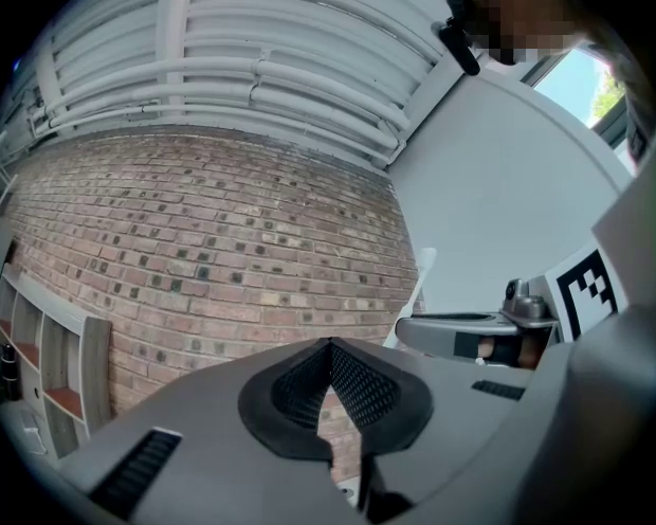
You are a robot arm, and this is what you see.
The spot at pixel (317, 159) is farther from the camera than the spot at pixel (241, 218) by 36.2 cm.
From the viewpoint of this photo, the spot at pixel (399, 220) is 101.6 cm away.
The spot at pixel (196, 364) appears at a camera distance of 34.4 cm.
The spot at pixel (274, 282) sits 54.4 cm from the camera.
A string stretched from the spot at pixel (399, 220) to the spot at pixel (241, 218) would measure 94.1 cm.
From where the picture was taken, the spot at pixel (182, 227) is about 47.2 cm away.
